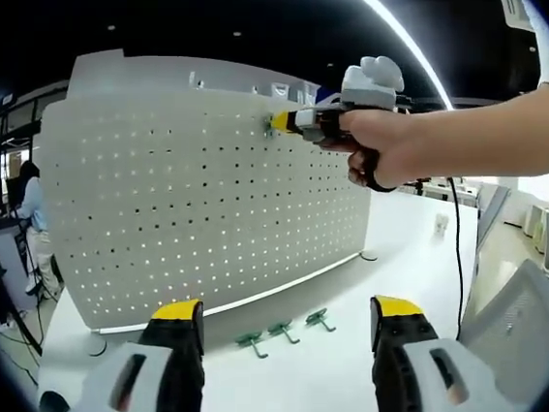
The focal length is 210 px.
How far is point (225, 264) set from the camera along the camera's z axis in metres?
0.329

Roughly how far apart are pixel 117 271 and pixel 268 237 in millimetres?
268

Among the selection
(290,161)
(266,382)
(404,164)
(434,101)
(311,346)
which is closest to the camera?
(404,164)

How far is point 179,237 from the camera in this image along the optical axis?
27.7 centimetres

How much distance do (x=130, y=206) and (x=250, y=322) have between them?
0.266 meters

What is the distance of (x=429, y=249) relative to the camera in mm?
545

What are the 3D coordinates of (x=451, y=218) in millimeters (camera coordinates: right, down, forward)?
(1057, 76, 882)

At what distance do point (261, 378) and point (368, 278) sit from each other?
0.342m

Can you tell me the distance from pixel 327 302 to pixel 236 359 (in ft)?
0.689

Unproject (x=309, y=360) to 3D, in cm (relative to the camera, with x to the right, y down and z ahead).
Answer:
(4.7, 22.2, 23.1)

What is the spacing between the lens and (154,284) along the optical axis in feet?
0.864

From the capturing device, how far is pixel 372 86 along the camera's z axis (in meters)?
0.186

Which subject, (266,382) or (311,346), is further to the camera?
(311,346)

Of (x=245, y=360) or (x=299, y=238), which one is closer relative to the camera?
(x=245, y=360)

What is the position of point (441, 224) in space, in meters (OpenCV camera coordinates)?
(0.702, 0.078, 0.653)

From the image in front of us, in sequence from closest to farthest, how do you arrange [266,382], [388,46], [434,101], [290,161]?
[266,382]
[290,161]
[388,46]
[434,101]

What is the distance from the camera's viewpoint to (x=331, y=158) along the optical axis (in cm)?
41.9

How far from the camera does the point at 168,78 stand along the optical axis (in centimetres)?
207.4

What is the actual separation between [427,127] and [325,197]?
0.997ft

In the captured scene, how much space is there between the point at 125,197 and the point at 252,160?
201mm

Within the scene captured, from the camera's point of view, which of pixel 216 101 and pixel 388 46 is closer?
pixel 216 101

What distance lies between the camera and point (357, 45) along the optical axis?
2084 mm

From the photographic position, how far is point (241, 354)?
9.54 inches
